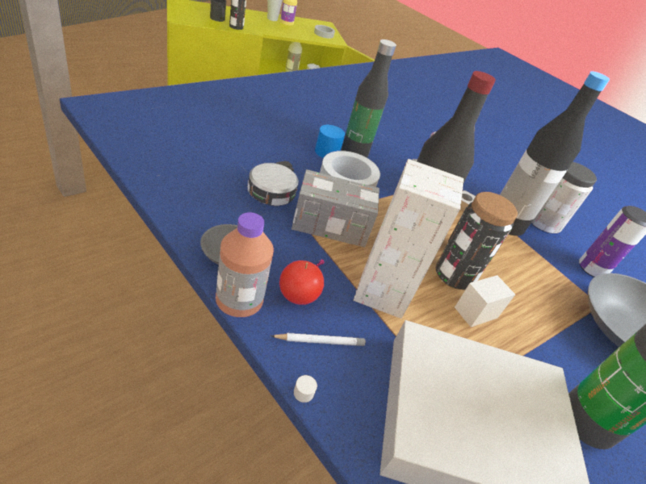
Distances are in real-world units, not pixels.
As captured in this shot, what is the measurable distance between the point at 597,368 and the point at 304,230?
17.54 inches

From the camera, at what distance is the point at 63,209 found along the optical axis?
1.96 metres

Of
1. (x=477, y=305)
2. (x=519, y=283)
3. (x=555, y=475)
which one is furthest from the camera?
(x=519, y=283)

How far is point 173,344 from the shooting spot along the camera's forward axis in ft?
5.27

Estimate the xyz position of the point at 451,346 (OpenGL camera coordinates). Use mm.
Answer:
(164, -133, -587)

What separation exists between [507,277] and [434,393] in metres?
0.33

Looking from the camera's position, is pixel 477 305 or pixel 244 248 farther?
pixel 477 305

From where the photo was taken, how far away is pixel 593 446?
22.78 inches

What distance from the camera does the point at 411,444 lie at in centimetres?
47.9

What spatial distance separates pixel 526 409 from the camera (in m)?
0.54

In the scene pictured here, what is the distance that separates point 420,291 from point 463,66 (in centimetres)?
112.7

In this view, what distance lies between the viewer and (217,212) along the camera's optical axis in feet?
2.46

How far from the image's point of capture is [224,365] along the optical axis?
1592 mm

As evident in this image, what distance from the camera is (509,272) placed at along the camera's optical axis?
2.610 feet

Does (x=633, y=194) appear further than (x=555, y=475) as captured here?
Yes

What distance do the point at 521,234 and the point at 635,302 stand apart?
0.708ft

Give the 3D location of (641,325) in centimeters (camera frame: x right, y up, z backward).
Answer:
(52.5, -13.8, -76.2)

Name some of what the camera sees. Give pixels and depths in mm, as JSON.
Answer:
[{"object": "box", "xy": [336, 208], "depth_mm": 715}, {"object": "jar", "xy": [476, 239], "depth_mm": 663}]
